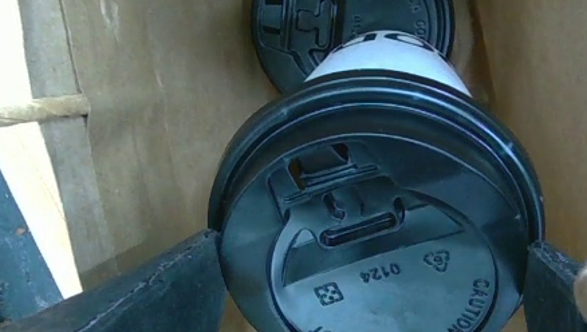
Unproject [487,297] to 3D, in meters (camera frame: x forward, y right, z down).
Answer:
(0.135, 0.047, 0.032)

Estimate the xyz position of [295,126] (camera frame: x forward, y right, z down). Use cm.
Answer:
(13.2, 0.1, -0.9)

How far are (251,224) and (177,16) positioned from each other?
0.083 metres

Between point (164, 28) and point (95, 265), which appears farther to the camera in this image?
point (164, 28)

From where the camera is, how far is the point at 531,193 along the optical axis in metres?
0.128

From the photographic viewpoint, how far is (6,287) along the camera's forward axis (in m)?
0.335

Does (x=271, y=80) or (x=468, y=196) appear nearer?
(x=468, y=196)

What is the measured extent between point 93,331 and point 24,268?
10.73 inches

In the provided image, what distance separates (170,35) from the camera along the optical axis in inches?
7.23

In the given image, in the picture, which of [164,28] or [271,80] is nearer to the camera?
[164,28]

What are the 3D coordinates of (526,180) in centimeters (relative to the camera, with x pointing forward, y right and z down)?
(12.8, 5.4, 0.3)

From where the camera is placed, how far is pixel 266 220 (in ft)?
0.447

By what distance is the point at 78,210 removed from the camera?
13.2cm

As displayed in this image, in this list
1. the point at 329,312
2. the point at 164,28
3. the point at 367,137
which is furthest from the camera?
the point at 164,28

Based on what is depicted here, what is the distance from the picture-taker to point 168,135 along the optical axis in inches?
6.86

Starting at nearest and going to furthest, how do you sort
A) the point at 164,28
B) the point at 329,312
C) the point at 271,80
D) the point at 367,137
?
the point at 367,137
the point at 329,312
the point at 164,28
the point at 271,80

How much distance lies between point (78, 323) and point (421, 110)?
0.079 metres

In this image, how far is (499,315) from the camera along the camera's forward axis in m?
0.136

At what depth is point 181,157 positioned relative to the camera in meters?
0.180

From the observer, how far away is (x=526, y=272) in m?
0.131

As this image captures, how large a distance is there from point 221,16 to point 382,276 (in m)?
0.129

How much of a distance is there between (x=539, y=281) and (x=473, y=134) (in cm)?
3.6

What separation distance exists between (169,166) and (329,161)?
62 mm
